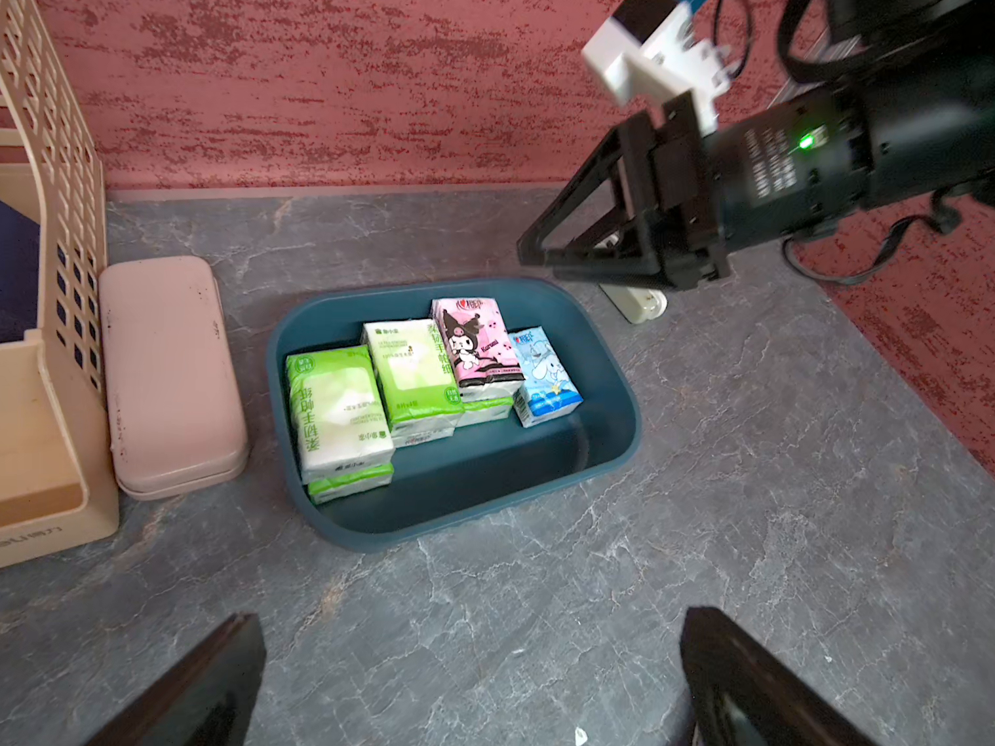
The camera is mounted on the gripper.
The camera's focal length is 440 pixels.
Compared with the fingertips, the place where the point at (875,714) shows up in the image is lower.
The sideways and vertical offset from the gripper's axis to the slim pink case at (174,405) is 18.3 cm to the left and 4.6 cm down.
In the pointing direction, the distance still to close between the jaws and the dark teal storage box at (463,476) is 20.1 cm.
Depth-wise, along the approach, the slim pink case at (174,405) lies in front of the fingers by 17.4 cm.
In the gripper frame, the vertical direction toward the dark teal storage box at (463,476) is down.
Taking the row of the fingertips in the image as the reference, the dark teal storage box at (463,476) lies above it.
